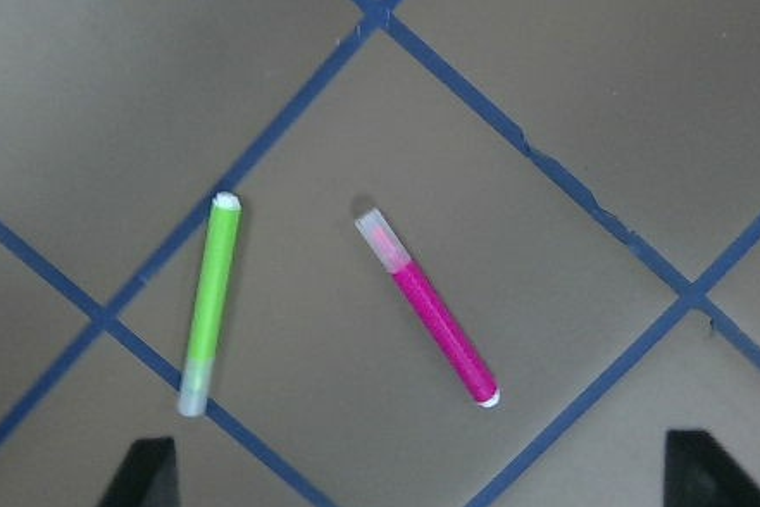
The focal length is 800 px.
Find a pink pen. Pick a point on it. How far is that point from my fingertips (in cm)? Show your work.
Where the fingertips would meet: at (415, 452), depth ≈ 16.0 cm
Pink pen: at (459, 349), depth ≈ 45.2 cm
Forward = object depth - fingertip depth = 45.2 - 16.0 = 29.2 cm
Right of the fingertips ≈ 4.6 cm
Down from the fingertips ≈ 4.7 cm
Distance = sqrt(forward^2 + right^2 + down^2) = sqrt(29.2^2 + 4.6^2 + 4.7^2) = 29.9 cm
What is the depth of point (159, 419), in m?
0.477
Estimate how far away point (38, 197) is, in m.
0.461
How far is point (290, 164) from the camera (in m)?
0.452
